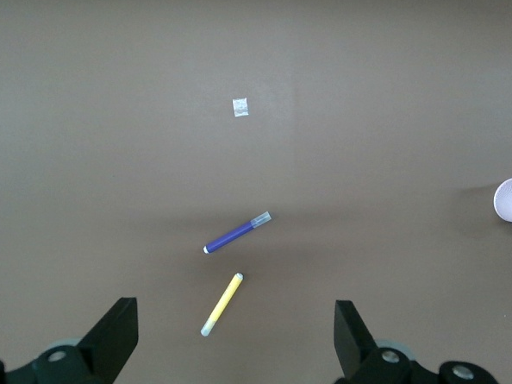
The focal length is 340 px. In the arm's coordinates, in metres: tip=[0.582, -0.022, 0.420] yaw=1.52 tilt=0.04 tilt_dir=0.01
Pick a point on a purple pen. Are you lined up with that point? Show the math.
Purple pen: pixel (238, 234)
Going straight down, the gripper lands at: (252, 185)
Gap right in the image ~ -0.028 m
Gap up in the image ~ -0.086 m
Image right, in the arm's axes = (cos(yaw), sin(yaw)) = (cos(1.52), sin(1.52)) = (0.051, 0.999)
Image up, in the arm's axes = (-sin(yaw), cos(yaw)) = (-0.999, 0.051)
Move = gap right * image right + gap up * image up = -0.028 * (0.051, 0.999) + (-0.086) * (-0.999, 0.051) = (0.084, -0.032) m
New position = tip + move = (0.582, -0.022) + (0.084, -0.032) = (0.666, -0.054) m
Distance to move = sqrt(0.084**2 + (-0.032)**2) = 0.090 m
Lined up (within 0.02 m)? 0.090 >= 0.02, so no
